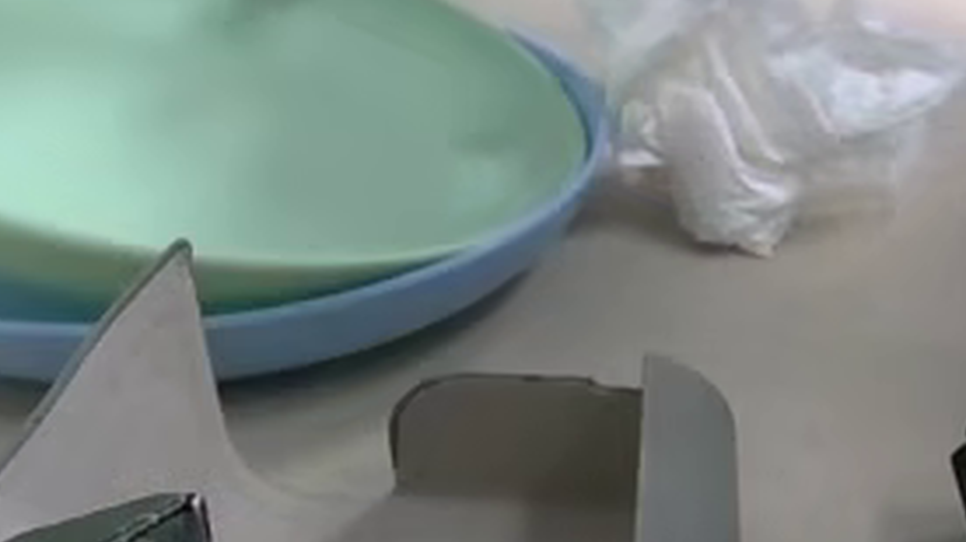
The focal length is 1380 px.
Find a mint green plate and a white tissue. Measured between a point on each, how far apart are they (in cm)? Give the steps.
Mint green plate: pixel (43, 82), depth ≈ 31.5 cm
White tissue: pixel (764, 113), depth ≈ 31.0 cm
Difference in the image plane ≈ 16.5 cm
Depth difference = 31.5 − 31.0 = 0.5 cm
Distance = √(difference in the image plane² + depth difference²) = √(16.5² + 0.5²) = 16.5 cm
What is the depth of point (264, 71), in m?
0.34
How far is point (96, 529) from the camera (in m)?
0.09
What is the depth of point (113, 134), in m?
0.31
